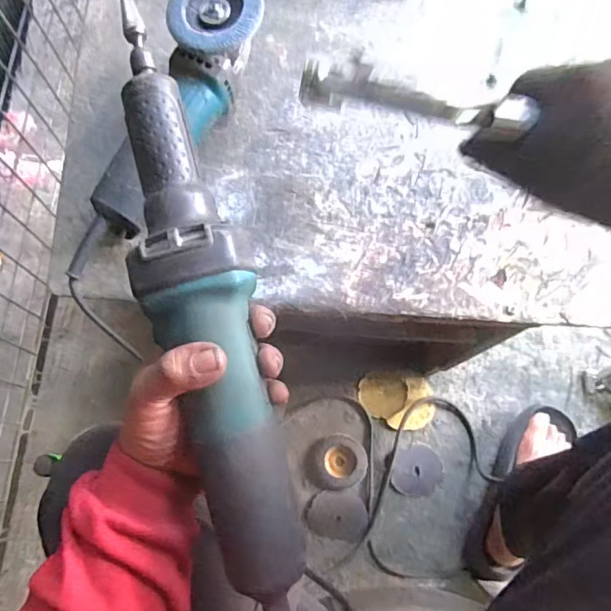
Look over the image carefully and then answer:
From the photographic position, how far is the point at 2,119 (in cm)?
71.1

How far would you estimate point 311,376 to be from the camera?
3.021ft

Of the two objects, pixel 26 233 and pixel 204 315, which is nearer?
pixel 204 315

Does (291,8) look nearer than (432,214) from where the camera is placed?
No

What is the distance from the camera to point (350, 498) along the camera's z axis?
2.835 ft

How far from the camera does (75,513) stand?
31.4 centimetres

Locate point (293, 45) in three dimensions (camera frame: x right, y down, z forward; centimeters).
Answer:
(-1.5, -29.2, 59.5)

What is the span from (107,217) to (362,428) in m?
0.585

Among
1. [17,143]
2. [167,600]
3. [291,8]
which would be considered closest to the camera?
[167,600]

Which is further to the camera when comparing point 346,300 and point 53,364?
point 53,364

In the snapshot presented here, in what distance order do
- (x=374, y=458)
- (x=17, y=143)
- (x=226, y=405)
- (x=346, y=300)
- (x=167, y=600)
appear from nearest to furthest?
(x=226, y=405)
(x=167, y=600)
(x=346, y=300)
(x=17, y=143)
(x=374, y=458)

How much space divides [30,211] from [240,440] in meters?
0.637

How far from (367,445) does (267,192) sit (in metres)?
0.524

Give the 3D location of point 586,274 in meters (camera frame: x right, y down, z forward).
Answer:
(0.278, -0.029, 0.526)

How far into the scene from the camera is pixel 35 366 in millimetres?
805

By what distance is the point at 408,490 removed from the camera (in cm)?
87.0

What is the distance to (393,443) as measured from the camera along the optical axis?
891mm

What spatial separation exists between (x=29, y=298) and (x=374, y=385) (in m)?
0.591

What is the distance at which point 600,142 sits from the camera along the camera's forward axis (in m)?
0.299

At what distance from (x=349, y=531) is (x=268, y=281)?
532mm

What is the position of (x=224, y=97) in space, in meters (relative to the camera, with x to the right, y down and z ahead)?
(-0.085, -0.213, 0.535)

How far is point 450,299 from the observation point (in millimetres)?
518

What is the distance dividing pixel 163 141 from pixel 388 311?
0.281 metres
